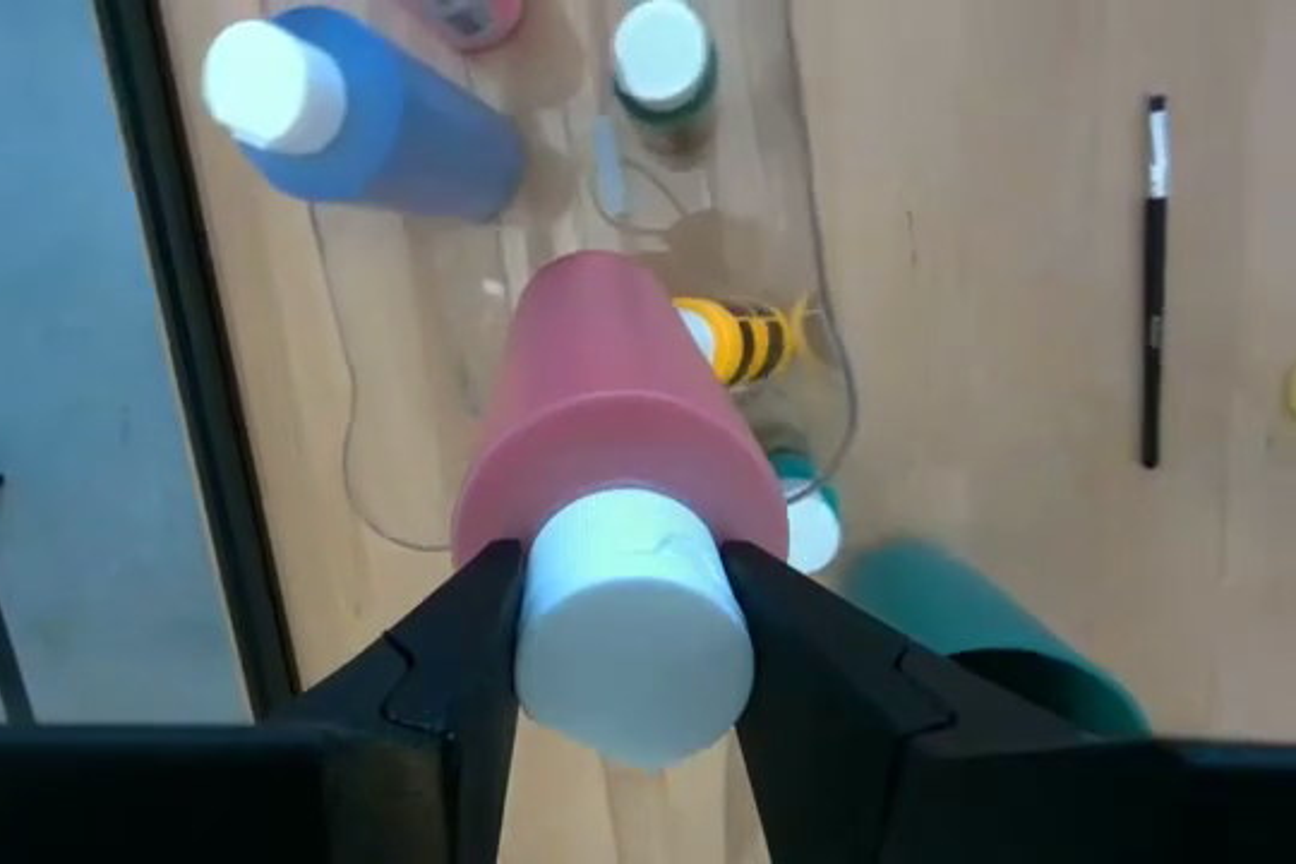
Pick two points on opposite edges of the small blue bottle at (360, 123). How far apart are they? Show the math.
Real size ≈ 4.7 cm
Edge pixels: (310, 201), (405, 54)
Size in the image = √((405 − 310)² + (201 − 54)²) = 175 px
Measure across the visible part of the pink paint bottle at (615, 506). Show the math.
Real size ≈ 4.6 cm
Edge pixels: (471, 469), (785, 551)
Size in the image = √((785 − 471)² + (551 − 469)²) = 325 px
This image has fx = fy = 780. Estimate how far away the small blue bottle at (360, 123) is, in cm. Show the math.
Depth = focal length × real size / size in the image = 780 × 4.7 / 175 = 20.9 cm
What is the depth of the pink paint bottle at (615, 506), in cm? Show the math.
Depth = focal length × real size / size in the image = 780 × 4.6 / 325 = 11.0 cm
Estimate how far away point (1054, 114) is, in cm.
28.9
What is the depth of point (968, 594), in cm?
26.3
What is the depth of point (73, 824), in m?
0.04
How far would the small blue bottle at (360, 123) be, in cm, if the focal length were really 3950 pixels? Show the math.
Depth = focal length × real size / size in the image = 3950 × 4.7 / 175 = 106.1 cm
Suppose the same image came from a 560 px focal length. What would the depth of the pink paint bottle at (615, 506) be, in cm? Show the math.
Depth = focal length × real size / size in the image = 560 × 4.6 / 325 = 7.9 cm
